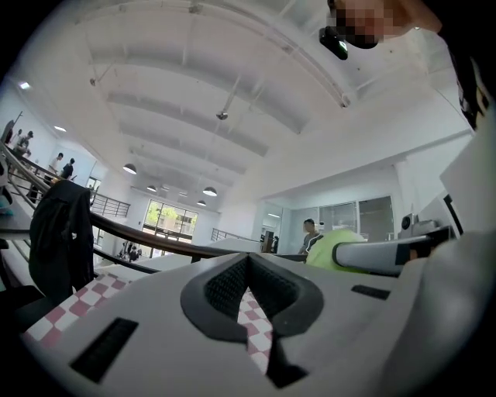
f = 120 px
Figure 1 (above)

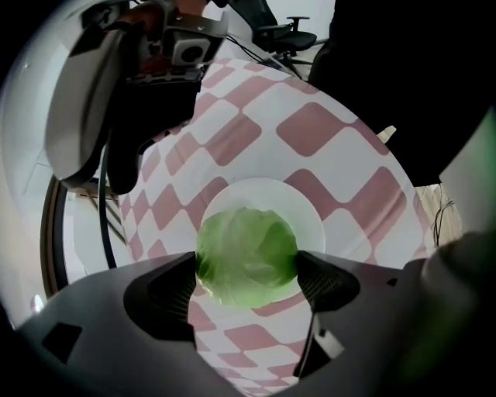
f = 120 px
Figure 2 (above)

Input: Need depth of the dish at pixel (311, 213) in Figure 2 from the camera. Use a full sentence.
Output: The camera is separated from the dish at pixel (311, 213) in Figure 2 by 0.4 feet.
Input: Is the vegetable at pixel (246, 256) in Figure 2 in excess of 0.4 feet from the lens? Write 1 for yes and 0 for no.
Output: 0
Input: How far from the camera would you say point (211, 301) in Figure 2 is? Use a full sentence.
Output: The range from the camera to point (211, 301) in Figure 2 is 0.5 feet.
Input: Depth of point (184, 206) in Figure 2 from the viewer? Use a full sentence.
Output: From the look of it, point (184, 206) in Figure 2 is 0.6 feet from the camera.
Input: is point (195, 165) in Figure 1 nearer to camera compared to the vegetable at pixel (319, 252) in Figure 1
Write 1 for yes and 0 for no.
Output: 0
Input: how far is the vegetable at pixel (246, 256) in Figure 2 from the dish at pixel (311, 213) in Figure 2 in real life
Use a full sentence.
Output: The actual distance between the dish at pixel (311, 213) in Figure 2 and the vegetable at pixel (246, 256) in Figure 2 is close to 0.3 feet.
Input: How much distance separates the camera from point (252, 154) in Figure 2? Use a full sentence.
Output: The distance between the lens and point (252, 154) in Figure 2 is 0.5 feet.
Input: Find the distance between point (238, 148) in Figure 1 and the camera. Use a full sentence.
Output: From the lens, point (238, 148) in Figure 1 is about 12.4 feet away.
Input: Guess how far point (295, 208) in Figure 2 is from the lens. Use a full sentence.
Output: Measured from the camera, point (295, 208) in Figure 2 is 0.4 feet away.
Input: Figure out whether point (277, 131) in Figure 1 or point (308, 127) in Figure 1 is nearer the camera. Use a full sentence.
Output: In the depth comparison of point (308, 127) in Figure 1 and point (277, 131) in Figure 1, the closer one is point (308, 127) in Figure 1.
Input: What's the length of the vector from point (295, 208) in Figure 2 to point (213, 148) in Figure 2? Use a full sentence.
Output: From point (295, 208) in Figure 2 to point (213, 148) in Figure 2 it is 0.5 feet.
